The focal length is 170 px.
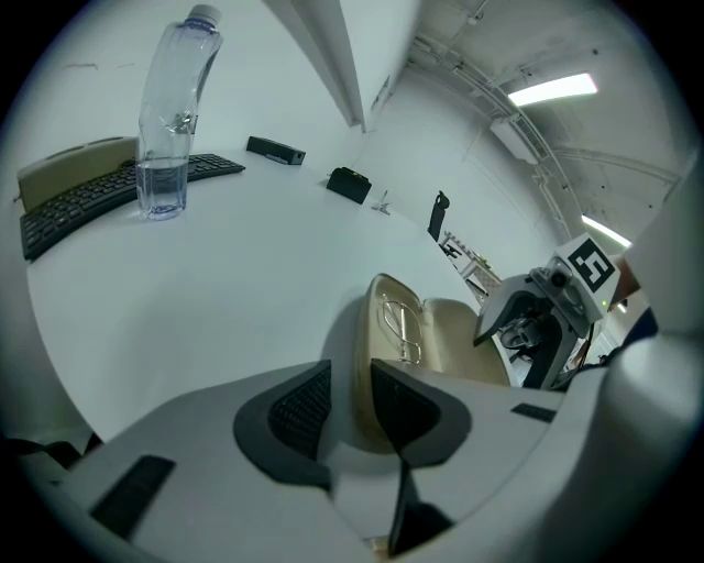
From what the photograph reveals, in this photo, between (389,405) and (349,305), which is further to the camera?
(349,305)

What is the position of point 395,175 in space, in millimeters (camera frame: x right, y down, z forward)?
(850, -1900, 2634)

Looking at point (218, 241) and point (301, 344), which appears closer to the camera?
point (301, 344)

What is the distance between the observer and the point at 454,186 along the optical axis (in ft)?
8.350

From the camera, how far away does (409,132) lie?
85.49 inches

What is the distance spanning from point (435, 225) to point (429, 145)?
1.887m

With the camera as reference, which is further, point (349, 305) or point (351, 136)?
point (351, 136)

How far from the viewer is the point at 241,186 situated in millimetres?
268

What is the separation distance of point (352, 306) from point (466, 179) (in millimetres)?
3700

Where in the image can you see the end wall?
(360, 363)

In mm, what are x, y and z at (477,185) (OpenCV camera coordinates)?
(2481, -1830, 2436)

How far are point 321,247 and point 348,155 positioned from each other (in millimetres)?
3093

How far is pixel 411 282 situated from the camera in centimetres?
28.1

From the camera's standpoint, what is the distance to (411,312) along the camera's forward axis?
161 millimetres

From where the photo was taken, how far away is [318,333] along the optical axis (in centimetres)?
13.1

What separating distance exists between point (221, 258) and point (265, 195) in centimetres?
20.8

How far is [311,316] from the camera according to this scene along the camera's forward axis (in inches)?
5.55

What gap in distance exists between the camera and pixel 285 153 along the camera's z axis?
57.9 centimetres
